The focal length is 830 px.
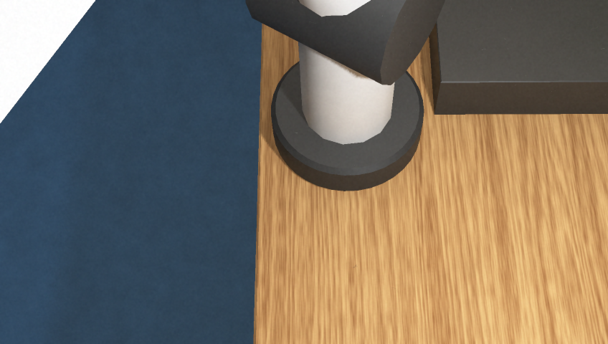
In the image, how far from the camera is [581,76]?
26.40 inches

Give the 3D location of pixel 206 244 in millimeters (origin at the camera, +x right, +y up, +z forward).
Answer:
(-193, -144, 1647)

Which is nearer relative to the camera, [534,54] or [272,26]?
[272,26]

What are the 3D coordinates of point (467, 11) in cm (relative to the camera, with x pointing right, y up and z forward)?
(13.8, 13.6, 70.6)

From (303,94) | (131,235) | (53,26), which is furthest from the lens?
(131,235)

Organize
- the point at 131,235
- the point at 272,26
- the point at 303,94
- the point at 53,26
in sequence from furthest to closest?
1. the point at 131,235
2. the point at 303,94
3. the point at 272,26
4. the point at 53,26

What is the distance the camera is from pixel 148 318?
62.14 inches

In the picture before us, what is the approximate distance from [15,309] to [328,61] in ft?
3.996

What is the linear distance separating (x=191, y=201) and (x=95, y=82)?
14.78 inches

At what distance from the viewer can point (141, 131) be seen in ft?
5.833

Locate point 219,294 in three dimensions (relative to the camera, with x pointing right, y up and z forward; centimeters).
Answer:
(-16.3, -23.4, 159.7)

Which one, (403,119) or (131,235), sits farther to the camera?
(131,235)

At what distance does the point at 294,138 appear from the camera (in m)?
0.668

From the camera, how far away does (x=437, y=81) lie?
69.1 centimetres

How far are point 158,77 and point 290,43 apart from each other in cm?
113.4

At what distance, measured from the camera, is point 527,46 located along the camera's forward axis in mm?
686

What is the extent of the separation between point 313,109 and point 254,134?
1.130m

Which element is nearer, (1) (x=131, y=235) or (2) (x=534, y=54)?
(2) (x=534, y=54)

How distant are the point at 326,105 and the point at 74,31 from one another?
4.676 ft

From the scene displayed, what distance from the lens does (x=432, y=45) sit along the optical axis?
72.5 centimetres

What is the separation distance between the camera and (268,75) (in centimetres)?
74.0

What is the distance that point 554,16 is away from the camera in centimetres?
70.0

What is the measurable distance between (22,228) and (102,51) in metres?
0.451
